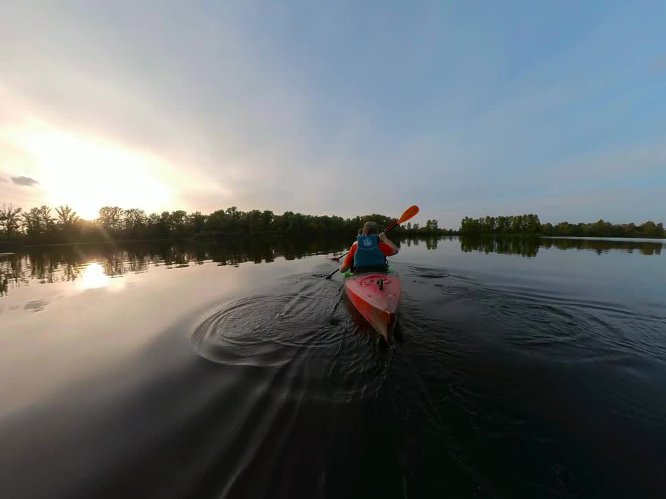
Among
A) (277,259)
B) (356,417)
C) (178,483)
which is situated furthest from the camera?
(277,259)

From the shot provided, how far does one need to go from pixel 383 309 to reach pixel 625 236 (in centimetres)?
10314

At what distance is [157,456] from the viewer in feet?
8.63

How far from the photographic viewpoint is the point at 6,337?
19.8 ft

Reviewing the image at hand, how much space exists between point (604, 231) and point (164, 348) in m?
106

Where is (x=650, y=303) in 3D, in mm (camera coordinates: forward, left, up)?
(6038, -9142, -1564)

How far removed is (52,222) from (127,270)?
56990 mm

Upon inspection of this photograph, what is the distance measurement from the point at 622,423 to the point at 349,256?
5.98 m

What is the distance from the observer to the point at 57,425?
3.29 meters

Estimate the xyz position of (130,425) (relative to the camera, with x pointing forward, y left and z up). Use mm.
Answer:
(3126, 2245, -2023)

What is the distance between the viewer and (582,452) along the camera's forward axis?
210cm

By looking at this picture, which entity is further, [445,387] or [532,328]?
[532,328]

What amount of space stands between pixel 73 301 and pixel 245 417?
8922mm

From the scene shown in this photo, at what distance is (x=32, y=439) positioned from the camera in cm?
310

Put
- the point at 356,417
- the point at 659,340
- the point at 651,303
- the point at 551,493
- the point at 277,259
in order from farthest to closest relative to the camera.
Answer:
the point at 277,259 → the point at 651,303 → the point at 659,340 → the point at 356,417 → the point at 551,493

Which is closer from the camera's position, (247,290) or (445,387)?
(445,387)

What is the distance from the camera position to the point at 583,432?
2.31 m

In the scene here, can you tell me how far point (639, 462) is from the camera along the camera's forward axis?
1.95 m

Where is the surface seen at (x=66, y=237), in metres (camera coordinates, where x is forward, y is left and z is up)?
(49.29, 45.36, 1.94)

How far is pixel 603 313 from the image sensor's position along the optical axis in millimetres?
5315

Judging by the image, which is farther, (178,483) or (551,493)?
(178,483)

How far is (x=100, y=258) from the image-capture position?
877 inches

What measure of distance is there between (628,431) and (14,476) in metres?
6.03
